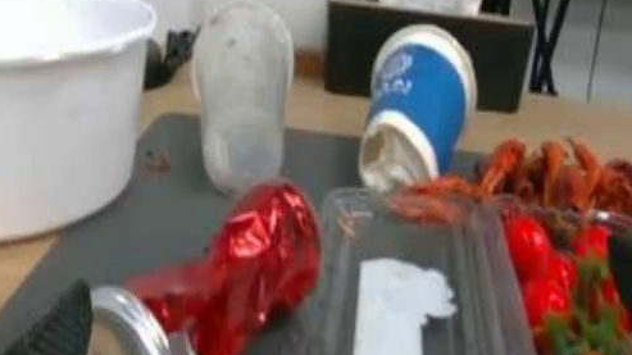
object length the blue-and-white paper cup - 5 inches
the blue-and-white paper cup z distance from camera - 19 inches
